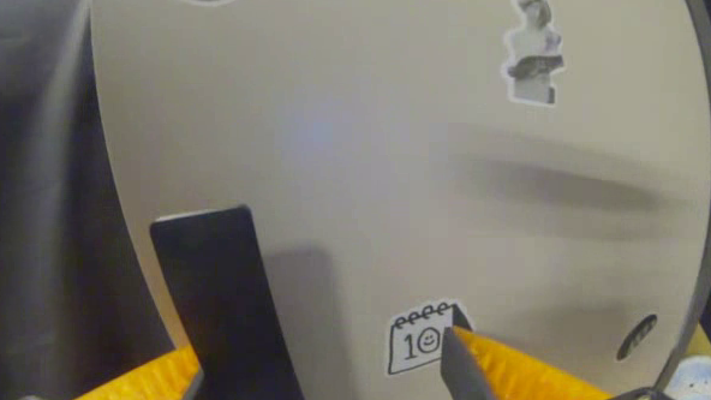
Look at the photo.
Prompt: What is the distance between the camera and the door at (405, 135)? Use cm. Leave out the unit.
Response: 13.0

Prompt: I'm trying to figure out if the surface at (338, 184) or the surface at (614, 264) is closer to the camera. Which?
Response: surface at (338, 184)

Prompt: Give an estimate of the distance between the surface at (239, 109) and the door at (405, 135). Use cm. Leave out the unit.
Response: 5.6

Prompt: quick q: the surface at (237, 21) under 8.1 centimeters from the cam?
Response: no

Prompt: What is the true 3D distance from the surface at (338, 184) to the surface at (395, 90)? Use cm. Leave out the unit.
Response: 4.1

